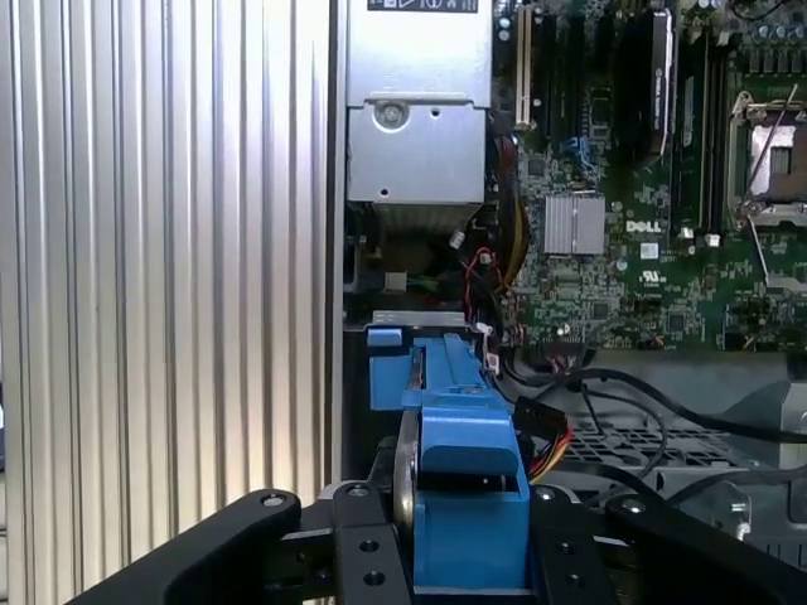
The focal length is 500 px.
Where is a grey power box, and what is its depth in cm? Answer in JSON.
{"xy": [419, 56], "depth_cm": 22.4}
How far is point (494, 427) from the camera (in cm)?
10.6
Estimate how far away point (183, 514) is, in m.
0.399
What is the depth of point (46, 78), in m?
0.392
